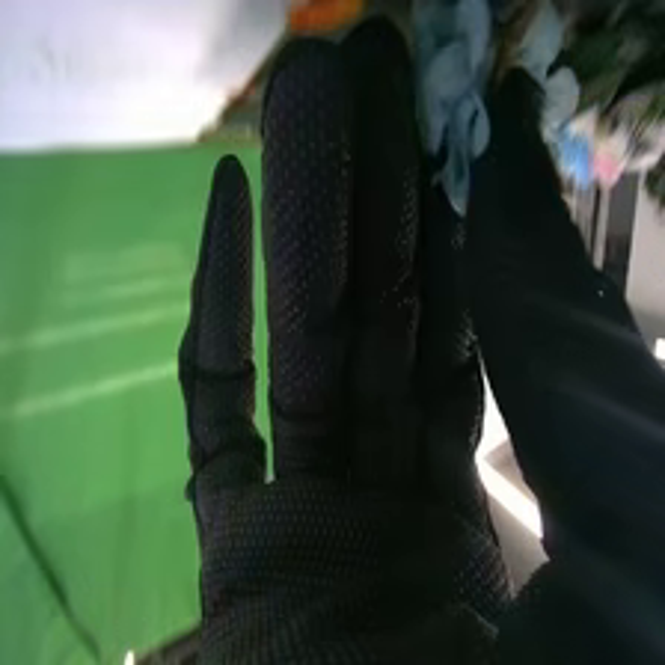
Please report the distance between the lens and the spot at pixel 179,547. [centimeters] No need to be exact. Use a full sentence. The distance between the lens and the spot at pixel 179,547 is 127 cm.
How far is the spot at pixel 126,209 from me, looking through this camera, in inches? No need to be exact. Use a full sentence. In this image, the depth of the spot at pixel 126,209 is roughly 41 in.
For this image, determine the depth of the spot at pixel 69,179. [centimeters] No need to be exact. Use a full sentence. Measured from the camera, the spot at pixel 69,179 is 97 cm away.
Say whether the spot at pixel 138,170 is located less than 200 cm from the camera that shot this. yes
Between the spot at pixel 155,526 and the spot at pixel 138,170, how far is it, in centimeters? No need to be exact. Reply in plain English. Straight-line distance, the spot at pixel 138,170 to the spot at pixel 155,526: 71 cm.
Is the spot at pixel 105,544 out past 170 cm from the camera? no
